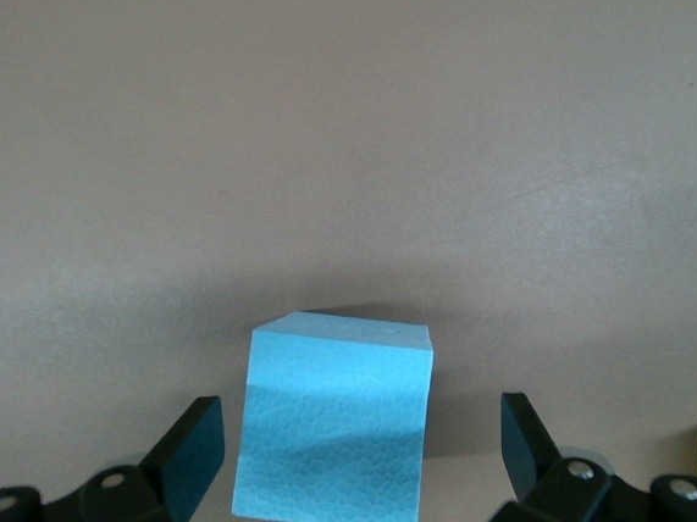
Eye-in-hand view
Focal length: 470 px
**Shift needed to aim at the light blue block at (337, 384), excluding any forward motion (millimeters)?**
left: 7 mm, up: 12 mm

